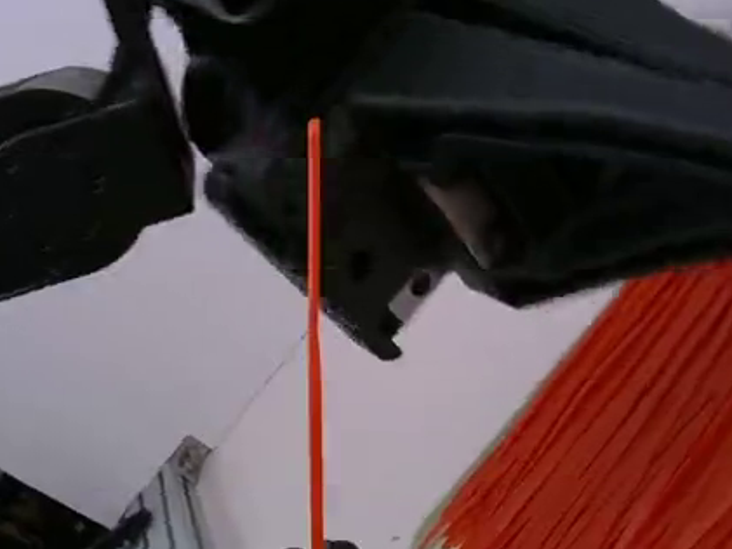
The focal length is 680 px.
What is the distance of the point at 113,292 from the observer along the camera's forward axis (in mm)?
752

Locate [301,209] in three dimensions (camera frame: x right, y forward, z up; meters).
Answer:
(-0.013, 0.136, 0.013)

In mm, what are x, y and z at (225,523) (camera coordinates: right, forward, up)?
(-150, 697, -265)

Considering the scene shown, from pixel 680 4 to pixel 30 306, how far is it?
706 millimetres

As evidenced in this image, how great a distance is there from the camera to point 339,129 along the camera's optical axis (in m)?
0.13

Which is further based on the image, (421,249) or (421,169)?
(421,249)

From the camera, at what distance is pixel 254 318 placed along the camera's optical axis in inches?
32.18

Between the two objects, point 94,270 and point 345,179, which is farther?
point 94,270

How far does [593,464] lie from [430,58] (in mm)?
352

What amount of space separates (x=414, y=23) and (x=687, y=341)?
354 mm

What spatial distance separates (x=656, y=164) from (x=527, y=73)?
0.02m

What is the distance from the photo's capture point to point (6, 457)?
2.452 ft

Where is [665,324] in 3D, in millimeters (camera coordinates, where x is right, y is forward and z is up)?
(187, 439, -32)

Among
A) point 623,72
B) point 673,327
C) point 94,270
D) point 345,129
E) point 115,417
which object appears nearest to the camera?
point 623,72

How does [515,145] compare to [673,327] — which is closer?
[515,145]

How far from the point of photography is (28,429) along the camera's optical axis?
750mm

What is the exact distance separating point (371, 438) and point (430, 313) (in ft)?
0.45

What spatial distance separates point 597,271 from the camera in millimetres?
135

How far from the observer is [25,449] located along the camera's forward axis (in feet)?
2.47

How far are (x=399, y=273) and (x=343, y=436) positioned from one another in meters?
0.51

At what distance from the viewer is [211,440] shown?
32.72 inches

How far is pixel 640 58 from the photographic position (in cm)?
10.7

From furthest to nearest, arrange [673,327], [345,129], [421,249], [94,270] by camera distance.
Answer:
[673,327], [94,270], [421,249], [345,129]
